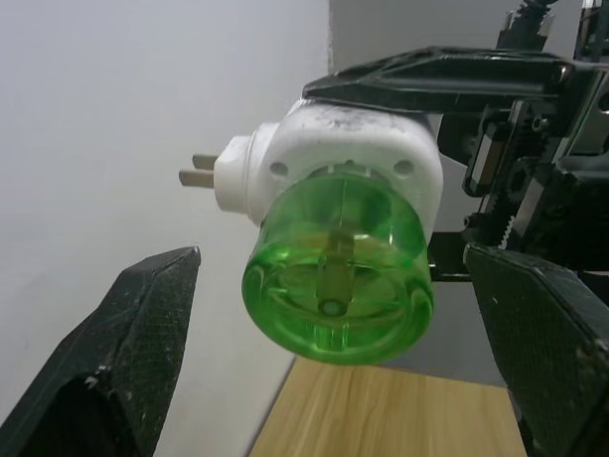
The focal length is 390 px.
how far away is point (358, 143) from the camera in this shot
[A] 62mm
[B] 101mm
[B] 101mm
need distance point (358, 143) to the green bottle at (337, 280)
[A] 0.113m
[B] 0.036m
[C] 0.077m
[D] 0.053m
[B] 0.036m
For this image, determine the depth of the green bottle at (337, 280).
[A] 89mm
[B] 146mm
[A] 89mm
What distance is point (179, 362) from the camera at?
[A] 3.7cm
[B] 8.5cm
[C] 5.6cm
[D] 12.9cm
[B] 8.5cm
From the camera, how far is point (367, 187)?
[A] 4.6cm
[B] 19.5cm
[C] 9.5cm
[C] 9.5cm
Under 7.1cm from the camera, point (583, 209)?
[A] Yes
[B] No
[B] No
